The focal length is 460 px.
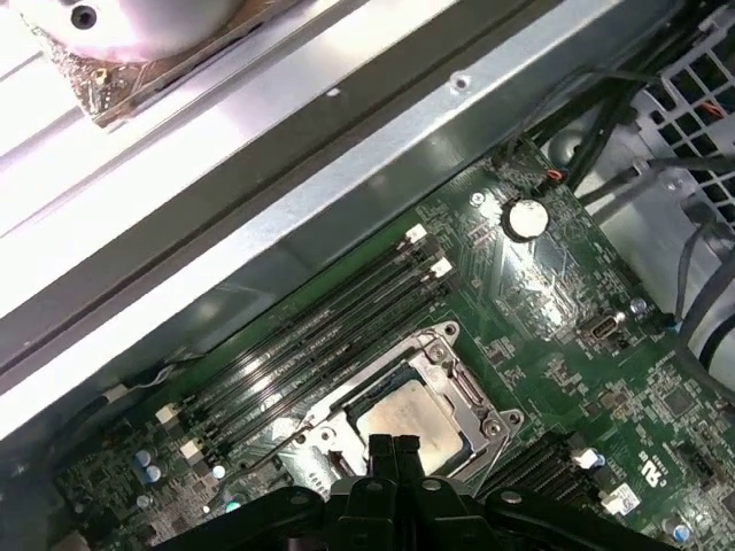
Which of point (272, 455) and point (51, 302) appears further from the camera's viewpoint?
point (272, 455)

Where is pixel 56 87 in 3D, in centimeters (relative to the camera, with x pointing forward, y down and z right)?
(26.5, -11.4, -18.1)

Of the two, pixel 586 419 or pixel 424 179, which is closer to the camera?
pixel 424 179

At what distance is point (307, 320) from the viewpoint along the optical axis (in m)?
0.23

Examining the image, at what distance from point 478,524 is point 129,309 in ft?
0.27

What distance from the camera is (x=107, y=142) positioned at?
10.45 inches

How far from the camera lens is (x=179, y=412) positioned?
0.22 metres

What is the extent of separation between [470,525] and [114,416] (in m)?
0.19

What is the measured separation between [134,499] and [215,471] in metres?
0.05

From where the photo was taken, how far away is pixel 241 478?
229 millimetres

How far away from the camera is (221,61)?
0.27 m

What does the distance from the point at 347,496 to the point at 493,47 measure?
0.11 meters

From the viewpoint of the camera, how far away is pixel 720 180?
0.23 metres

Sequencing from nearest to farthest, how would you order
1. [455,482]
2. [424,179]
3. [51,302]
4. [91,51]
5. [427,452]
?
[51,302] < [455,482] < [424,179] < [427,452] < [91,51]

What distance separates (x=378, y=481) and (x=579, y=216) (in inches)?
7.34

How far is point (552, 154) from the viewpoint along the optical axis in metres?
0.26

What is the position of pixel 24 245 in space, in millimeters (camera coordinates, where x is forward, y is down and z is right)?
(263, -21, -198)

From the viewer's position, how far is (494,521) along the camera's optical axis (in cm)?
10.5

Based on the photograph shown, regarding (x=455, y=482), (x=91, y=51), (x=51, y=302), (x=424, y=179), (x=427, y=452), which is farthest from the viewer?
(x=91, y=51)

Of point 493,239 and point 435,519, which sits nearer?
point 435,519

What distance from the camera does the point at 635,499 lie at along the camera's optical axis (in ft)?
0.76

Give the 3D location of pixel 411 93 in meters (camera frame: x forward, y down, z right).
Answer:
(0.090, -0.037, 0.009)

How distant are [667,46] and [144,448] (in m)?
0.33
